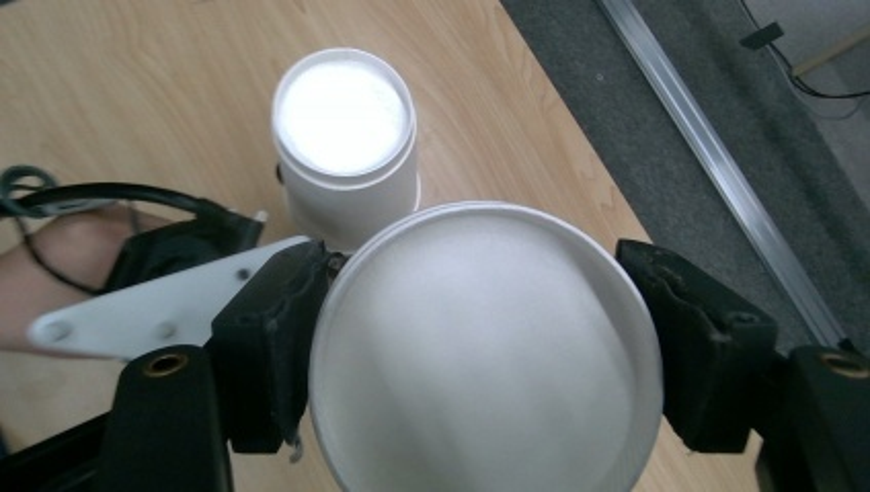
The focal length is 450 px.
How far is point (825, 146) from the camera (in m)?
1.311
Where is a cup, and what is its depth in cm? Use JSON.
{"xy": [343, 105], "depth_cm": 19.3}
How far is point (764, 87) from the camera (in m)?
1.323
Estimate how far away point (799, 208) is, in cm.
126.9
